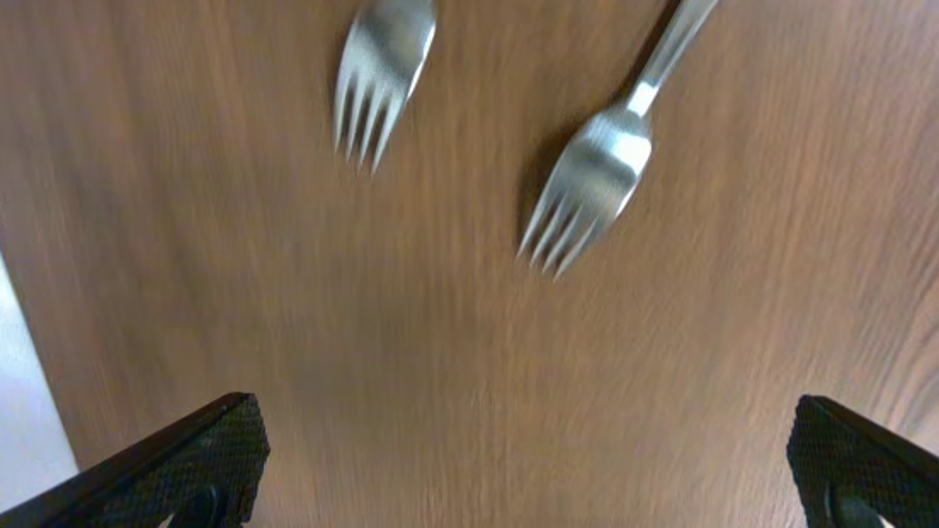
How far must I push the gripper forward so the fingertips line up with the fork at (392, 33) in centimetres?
11.8

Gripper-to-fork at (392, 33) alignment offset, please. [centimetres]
4.3 left; 5.2 up

